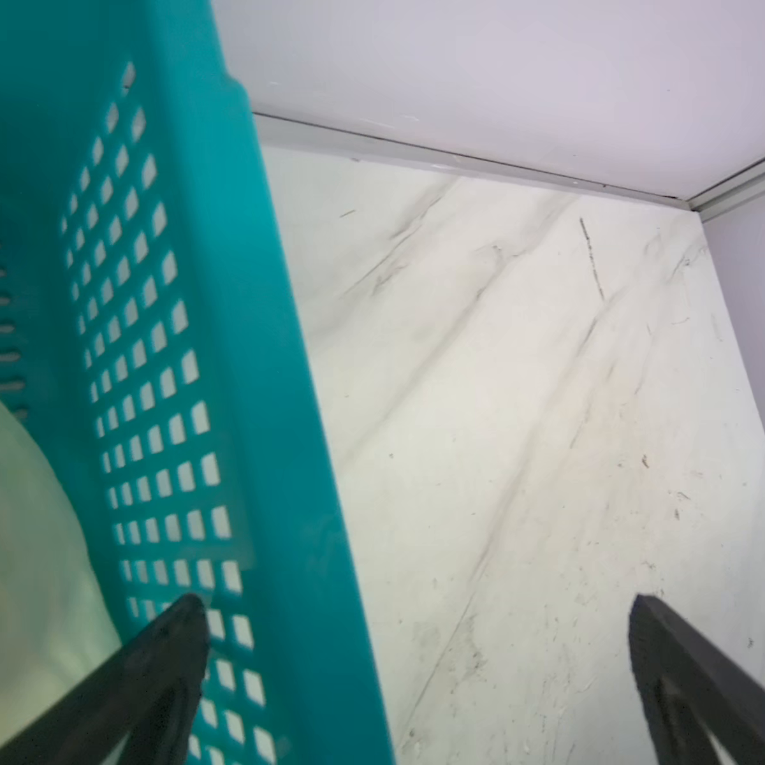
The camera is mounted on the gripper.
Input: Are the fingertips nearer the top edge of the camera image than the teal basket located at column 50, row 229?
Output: No.
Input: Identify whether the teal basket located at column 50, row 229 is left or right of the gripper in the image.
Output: Left.
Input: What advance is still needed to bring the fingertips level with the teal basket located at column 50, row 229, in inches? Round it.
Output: Roughly 4 in.
